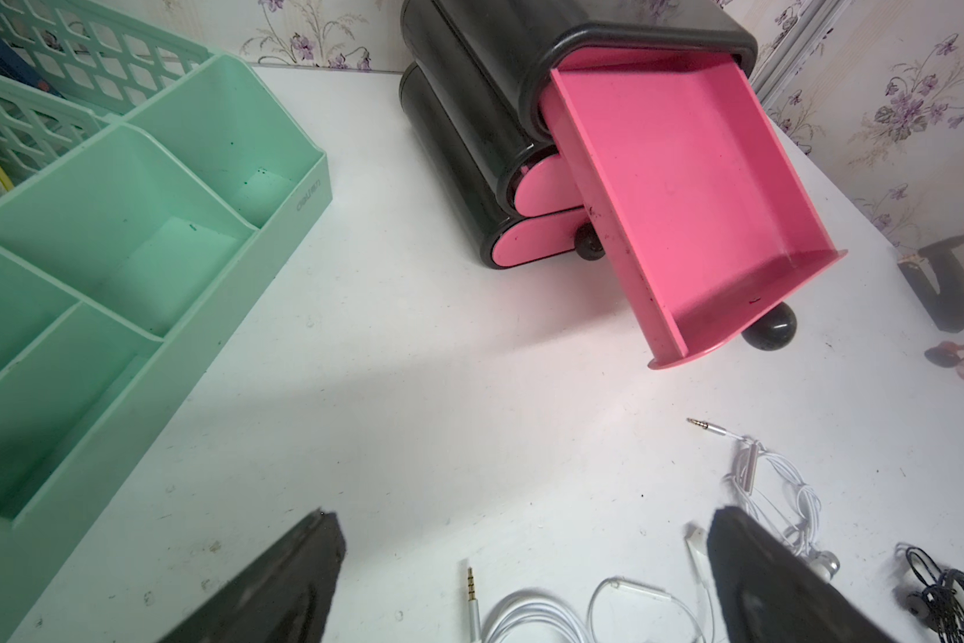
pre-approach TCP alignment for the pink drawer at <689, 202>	4.2 in right / 1.1 in up
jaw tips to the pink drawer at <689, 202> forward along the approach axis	7.7 in
